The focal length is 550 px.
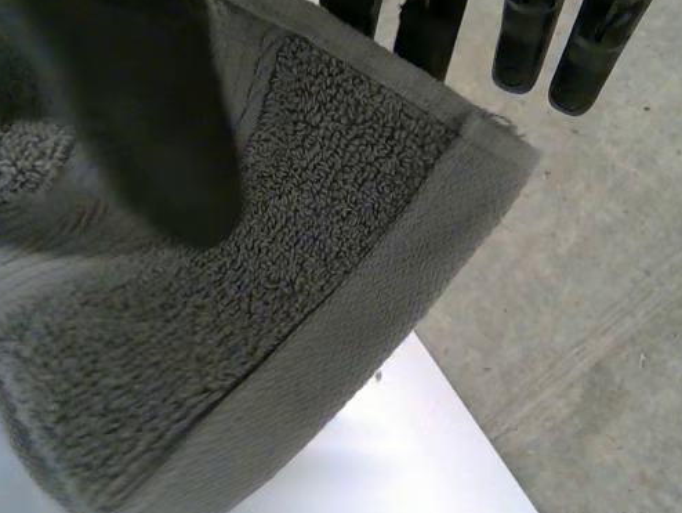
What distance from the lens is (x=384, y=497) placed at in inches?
11.44

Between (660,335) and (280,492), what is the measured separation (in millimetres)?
360

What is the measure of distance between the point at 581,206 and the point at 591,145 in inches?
2.55

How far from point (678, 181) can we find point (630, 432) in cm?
22.1

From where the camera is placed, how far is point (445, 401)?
48.7cm

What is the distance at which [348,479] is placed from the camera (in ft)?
0.91

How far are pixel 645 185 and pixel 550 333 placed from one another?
0.16 m

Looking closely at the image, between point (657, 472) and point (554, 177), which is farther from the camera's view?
point (554, 177)

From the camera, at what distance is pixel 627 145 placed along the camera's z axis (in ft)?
1.65

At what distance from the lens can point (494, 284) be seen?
1.784ft

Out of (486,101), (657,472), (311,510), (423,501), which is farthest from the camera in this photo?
(486,101)

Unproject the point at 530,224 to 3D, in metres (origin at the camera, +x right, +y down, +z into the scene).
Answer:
(0.191, -0.032, 0.539)

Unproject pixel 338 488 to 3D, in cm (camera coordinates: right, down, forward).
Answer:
(-0.1, 11.1, 26.5)

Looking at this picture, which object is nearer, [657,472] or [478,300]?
[657,472]

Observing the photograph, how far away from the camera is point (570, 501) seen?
0.45 m

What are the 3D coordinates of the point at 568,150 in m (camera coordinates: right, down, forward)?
(0.231, -0.108, 0.539)

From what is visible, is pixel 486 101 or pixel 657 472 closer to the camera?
pixel 657 472

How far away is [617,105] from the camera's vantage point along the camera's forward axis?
521 millimetres

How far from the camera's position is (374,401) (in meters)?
0.37

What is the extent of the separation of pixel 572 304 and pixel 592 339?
36 mm

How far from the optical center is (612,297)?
1.556 feet

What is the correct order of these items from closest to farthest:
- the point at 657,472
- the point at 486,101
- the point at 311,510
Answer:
the point at 311,510 → the point at 657,472 → the point at 486,101

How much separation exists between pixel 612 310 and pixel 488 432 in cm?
15.7
